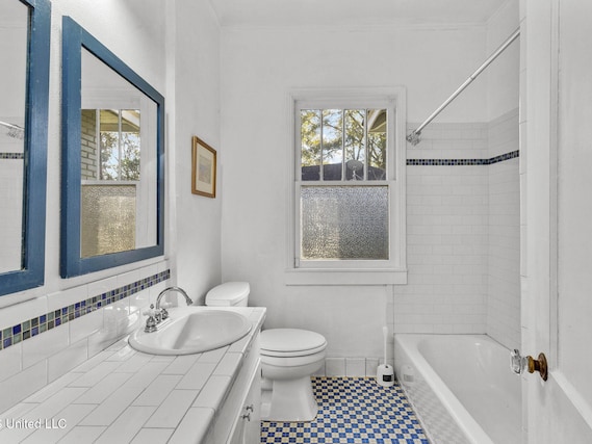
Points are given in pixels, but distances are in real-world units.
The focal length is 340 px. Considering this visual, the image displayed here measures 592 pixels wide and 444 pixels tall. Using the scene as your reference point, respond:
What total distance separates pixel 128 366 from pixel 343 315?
173 centimetres

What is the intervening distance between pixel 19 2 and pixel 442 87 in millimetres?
2458

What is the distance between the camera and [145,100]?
159 cm

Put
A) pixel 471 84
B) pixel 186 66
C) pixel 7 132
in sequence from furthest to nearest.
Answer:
1. pixel 471 84
2. pixel 186 66
3. pixel 7 132

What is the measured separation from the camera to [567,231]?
2.07 feet

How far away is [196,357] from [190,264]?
36.7 inches

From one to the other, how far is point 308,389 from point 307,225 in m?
1.14

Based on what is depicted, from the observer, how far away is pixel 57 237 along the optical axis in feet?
3.53

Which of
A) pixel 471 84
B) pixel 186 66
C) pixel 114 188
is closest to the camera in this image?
pixel 114 188

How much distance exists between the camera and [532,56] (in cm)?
79

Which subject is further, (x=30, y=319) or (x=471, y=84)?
(x=471, y=84)

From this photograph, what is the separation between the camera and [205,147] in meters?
2.23

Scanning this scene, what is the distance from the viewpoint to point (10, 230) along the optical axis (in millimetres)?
898

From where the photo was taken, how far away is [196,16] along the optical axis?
2.10 meters

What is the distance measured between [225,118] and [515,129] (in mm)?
2009

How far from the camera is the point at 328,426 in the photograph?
1.95m

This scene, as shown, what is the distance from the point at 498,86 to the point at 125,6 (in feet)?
7.59

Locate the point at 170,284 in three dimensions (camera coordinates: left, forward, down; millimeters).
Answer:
(644, 1769, 320)

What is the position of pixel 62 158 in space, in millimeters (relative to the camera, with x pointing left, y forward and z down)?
(722, 1083, -197)

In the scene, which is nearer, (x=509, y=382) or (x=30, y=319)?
(x=30, y=319)

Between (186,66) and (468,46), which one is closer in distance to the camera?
(186,66)

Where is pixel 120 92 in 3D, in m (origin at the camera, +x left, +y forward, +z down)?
(0.71, 1.40, -0.52)

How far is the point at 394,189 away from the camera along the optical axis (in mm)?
2557
